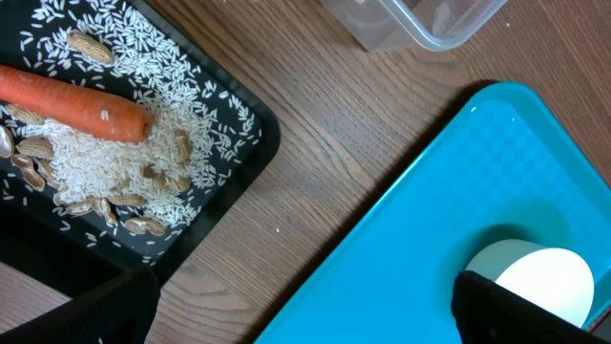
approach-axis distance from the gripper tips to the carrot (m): 0.124
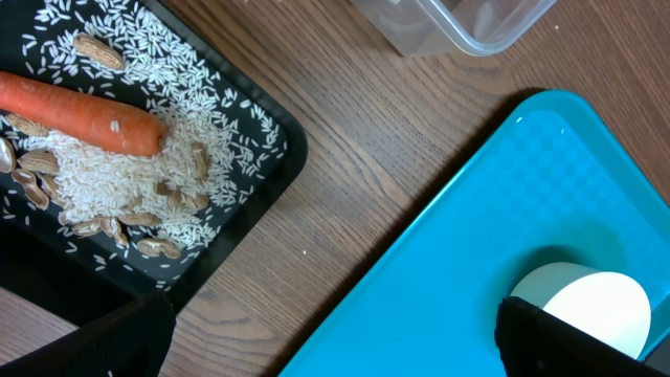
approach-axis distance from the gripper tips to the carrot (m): 0.124
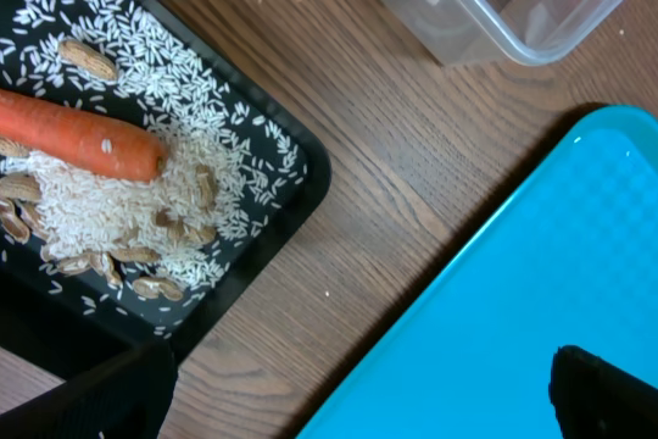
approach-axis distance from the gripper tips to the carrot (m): 0.123
